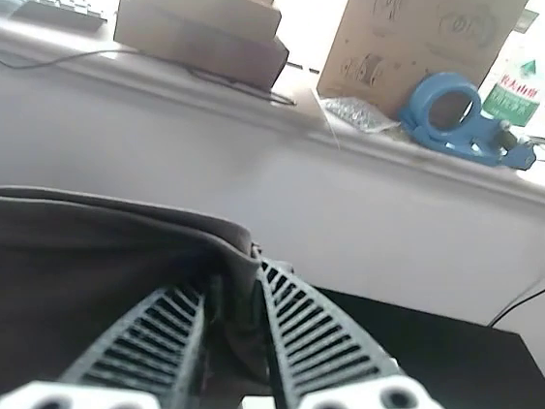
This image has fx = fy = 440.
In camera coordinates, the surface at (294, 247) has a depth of 0.623 m.
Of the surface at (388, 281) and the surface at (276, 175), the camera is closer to the surface at (276, 175).
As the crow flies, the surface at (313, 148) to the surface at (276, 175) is 0.059 m.
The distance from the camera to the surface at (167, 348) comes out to 0.095 m.
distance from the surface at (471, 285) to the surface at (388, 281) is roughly 0.116 m
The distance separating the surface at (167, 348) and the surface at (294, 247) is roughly 0.532 m.
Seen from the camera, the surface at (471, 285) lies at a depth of 0.648 m.
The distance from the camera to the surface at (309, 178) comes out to 0.561 m.
